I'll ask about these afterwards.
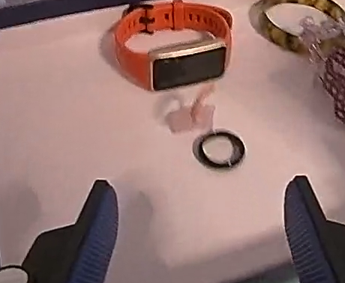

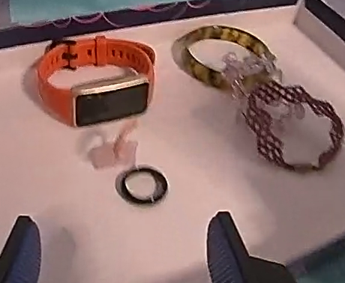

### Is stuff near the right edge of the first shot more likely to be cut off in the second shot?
no

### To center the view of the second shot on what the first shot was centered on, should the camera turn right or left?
left

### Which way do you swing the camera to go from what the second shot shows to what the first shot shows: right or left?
left

